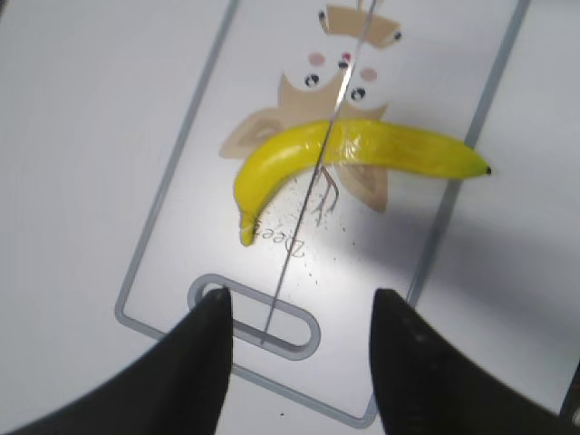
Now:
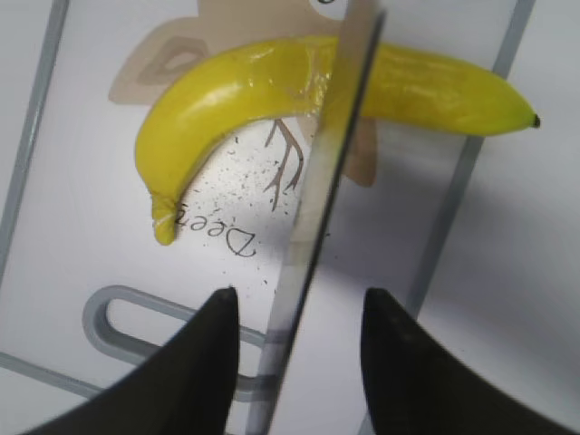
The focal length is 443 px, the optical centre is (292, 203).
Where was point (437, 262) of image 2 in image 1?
[428, 267]
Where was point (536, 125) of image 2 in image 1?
[489, 173]
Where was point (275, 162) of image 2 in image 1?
[320, 195]
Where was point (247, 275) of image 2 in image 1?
[298, 269]
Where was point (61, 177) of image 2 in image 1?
[184, 201]
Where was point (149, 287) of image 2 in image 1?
[233, 276]
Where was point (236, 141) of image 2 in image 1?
[295, 181]
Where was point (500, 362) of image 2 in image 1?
[476, 344]
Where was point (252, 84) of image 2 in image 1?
[307, 146]
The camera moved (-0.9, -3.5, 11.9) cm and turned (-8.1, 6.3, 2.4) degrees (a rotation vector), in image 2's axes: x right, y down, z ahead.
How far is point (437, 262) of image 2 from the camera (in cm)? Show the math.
In image 1: (428, 267)
Lens distortion: small
With the camera's turn undone = (428, 267) rotated by (8.1, -6.3, -2.4) degrees = (376, 198)
Disparity in y = 198 − 262 = -64 px
Pixels from centre = 198 − 203 = -5 px
Depth = (focal length × move down − pixels from centre × move ahead) ÷ disparity = (443 × (-3.5) − (-5) × 11.9) ÷ (-64) = (-1550.5 − (-59.5)) ÷ (-64) = -1491 ÷ (-64) = 23.3 cm
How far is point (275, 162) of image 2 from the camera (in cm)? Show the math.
In image 1: (320, 195)
Lens distortion: small
With the camera's turn undone = (320, 195) rotated by (8.1, -6.3, -2.4) degrees = (270, 132)
Disparity in y = 132 − 162 = -30 px
Pixels from centre = 132 − 203 = -71 px
Depth = (focal length × move down − pixels from centre × move ahead) ÷ disparity = (443 × (-3.5) − (-71) × 11.9) ÷ (-30) = (-1550.5 − (-844.9)) ÷ (-30) = -705.6 ÷ (-30) = 23.5 cm
